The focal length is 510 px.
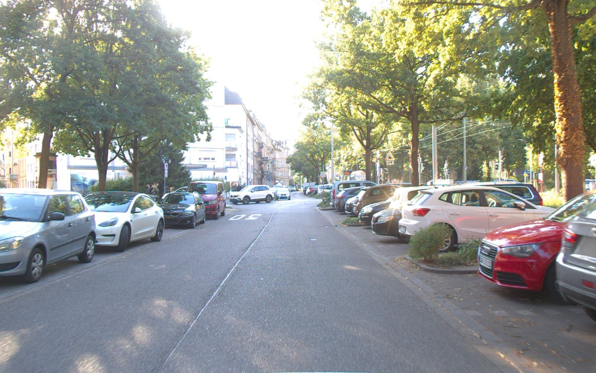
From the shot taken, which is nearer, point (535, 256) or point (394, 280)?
point (535, 256)

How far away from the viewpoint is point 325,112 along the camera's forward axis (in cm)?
3510

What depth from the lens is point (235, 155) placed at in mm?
79977

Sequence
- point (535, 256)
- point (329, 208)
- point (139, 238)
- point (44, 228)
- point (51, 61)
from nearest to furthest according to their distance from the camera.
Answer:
1. point (535, 256)
2. point (44, 228)
3. point (139, 238)
4. point (51, 61)
5. point (329, 208)

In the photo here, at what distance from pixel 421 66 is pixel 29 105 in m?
14.9

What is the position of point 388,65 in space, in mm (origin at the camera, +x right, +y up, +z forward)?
(3451, 4427, 19555)

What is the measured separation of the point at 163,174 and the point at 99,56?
3388cm

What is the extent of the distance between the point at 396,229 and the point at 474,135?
185 feet

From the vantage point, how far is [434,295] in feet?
23.1

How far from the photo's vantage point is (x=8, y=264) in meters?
8.05

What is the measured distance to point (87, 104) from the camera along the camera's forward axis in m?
19.8

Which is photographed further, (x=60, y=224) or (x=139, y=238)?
(x=139, y=238)

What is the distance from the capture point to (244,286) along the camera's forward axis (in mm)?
7804

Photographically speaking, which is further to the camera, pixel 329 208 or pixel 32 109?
pixel 329 208

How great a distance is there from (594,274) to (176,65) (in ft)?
84.1

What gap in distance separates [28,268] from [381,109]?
58.7 feet

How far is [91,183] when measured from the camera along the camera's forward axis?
64.2m

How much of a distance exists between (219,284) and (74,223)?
3.86 metres

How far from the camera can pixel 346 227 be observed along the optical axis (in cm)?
2024

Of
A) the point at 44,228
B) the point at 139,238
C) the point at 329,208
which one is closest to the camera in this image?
the point at 44,228

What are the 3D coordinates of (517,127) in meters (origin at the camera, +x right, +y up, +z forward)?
(9.41, 2.41, 21.89)

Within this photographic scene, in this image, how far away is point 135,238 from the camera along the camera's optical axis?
45.7ft

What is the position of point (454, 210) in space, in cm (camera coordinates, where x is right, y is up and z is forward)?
(350, -51, 1148)
